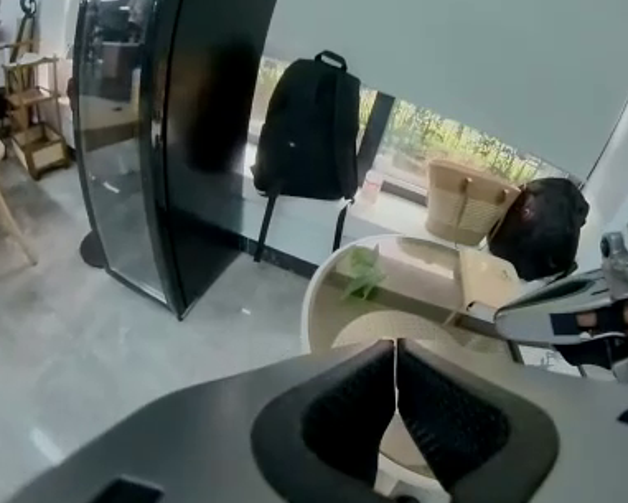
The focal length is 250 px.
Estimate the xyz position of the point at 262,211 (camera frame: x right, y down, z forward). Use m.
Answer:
(-0.215, -0.161, 1.065)

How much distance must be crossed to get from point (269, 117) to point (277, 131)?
0.061 metres

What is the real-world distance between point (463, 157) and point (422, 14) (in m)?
0.622

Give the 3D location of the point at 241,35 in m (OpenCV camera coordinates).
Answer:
(-0.249, -0.588, 0.579)

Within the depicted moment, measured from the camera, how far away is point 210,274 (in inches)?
40.74

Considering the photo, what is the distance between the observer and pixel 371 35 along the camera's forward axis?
0.707 metres

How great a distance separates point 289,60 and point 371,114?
41.4cm

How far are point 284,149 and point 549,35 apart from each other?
107.2cm

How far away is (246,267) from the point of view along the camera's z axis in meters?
1.179

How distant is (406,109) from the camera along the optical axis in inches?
35.07

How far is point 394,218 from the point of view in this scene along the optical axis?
0.913m

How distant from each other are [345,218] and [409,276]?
14.98 inches

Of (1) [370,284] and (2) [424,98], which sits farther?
(2) [424,98]

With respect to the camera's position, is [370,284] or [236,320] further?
[236,320]

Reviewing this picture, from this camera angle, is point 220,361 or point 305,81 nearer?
point 305,81

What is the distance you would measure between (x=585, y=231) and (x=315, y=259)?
115.9 cm

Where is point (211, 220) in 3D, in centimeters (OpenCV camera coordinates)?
(-36.6, -10.4, 91.0)

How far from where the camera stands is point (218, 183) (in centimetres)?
86.0

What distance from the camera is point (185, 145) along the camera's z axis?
2.076 feet

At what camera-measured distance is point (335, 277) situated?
21.67 inches

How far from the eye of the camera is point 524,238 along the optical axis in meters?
0.634
